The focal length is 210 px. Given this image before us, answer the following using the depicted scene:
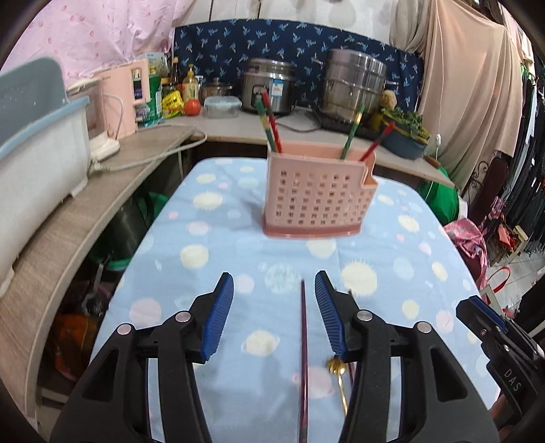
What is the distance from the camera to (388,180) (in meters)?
0.58

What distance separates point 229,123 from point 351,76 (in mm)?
510

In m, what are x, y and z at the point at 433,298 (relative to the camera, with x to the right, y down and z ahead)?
(0.277, 0.134, 0.264)

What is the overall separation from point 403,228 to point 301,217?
0.840 feet

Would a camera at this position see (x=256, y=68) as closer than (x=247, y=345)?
No

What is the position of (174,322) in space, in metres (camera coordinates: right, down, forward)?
(-0.040, 0.041, 0.071)

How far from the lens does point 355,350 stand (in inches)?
2.41

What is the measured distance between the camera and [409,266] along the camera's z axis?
1.035ft

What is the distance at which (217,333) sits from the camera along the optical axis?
0.08 metres

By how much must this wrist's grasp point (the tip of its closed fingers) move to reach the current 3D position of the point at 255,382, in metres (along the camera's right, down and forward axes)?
(-0.019, 0.141, 0.047)

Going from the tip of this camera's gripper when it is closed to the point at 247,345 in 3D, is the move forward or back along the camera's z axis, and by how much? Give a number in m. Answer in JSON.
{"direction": "forward", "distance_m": 0.082}

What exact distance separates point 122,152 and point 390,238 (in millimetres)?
662

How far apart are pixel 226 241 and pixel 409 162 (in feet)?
2.57

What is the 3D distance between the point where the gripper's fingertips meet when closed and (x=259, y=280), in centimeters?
16.1

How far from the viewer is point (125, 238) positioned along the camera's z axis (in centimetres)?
47.3

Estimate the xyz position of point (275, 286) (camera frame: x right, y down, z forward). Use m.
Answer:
(0.003, 0.090, 0.279)

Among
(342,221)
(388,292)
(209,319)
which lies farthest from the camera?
(342,221)

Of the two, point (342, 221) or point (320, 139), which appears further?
point (320, 139)

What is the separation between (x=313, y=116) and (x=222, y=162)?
0.65m

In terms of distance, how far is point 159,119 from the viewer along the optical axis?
2.159 ft

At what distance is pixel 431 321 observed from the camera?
0.761 ft

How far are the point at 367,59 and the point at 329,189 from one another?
689 mm

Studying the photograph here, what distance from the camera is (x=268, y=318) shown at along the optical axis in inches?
9.50

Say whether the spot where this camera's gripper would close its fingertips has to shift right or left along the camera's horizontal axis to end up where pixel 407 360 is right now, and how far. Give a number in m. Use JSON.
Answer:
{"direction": "right", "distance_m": 0.053}

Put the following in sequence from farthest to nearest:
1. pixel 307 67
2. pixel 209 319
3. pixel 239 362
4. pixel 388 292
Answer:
pixel 307 67
pixel 388 292
pixel 239 362
pixel 209 319

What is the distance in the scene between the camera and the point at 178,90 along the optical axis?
30.62 inches
